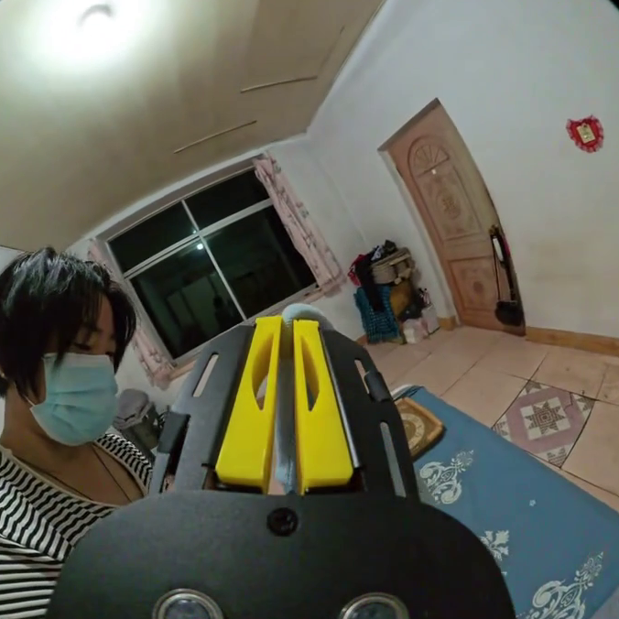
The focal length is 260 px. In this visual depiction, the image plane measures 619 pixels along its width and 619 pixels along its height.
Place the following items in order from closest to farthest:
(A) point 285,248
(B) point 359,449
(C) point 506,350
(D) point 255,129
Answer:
1. (B) point 359,449
2. (C) point 506,350
3. (D) point 255,129
4. (A) point 285,248

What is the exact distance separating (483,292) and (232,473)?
273.8 centimetres

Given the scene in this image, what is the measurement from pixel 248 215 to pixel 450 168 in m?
2.391

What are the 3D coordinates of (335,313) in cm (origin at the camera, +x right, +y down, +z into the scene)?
(33.6, 4.9, 326.8)

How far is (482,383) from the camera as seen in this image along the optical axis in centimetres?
171.9

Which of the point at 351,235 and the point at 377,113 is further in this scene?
the point at 351,235

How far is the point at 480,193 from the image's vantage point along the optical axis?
1.752 meters

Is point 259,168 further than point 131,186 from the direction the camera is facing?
Yes

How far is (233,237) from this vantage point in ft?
10.319

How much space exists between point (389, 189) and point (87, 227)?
140.95 inches

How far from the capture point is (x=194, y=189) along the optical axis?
2.917 metres

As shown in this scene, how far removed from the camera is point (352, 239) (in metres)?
3.318

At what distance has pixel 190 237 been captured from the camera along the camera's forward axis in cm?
299.3

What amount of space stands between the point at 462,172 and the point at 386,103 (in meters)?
0.937

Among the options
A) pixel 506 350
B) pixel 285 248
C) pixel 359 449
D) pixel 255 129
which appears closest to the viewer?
pixel 359 449

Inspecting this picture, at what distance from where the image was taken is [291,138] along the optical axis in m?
3.057

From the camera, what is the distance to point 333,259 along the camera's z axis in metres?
3.197

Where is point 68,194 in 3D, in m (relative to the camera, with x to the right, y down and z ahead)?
(-2.238, -1.150, 1.604)

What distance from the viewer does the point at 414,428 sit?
1087 mm

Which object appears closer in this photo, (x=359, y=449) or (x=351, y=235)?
(x=359, y=449)

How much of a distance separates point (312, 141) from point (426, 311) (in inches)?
103.87

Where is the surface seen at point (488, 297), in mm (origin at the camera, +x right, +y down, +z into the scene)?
(1714, -138, 2144)

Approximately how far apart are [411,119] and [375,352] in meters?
2.471
